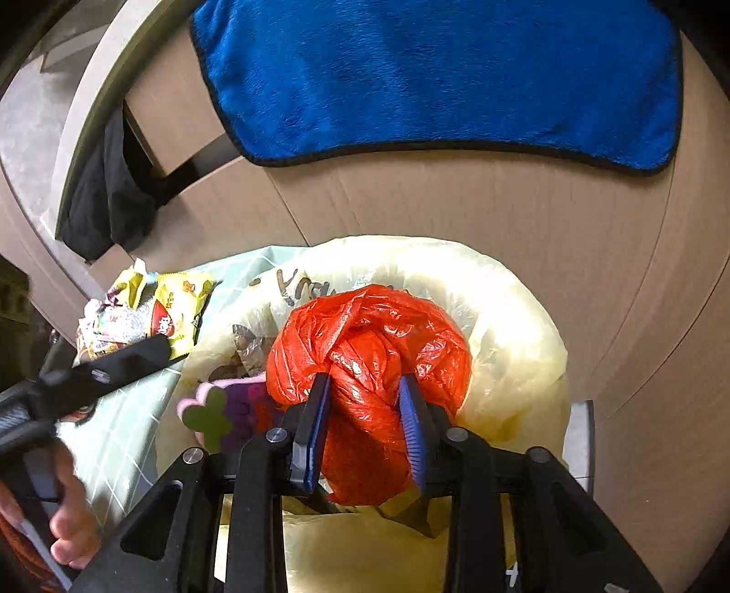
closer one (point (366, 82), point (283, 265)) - point (366, 82)
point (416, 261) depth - 167mm
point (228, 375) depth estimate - 174mm
